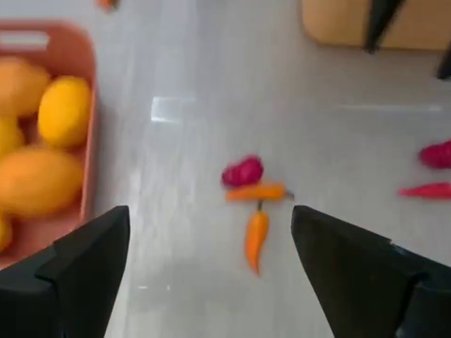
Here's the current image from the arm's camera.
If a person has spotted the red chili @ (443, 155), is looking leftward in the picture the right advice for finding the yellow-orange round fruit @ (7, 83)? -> yes
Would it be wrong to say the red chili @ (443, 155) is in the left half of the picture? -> yes
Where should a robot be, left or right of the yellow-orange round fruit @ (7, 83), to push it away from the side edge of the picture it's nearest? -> left
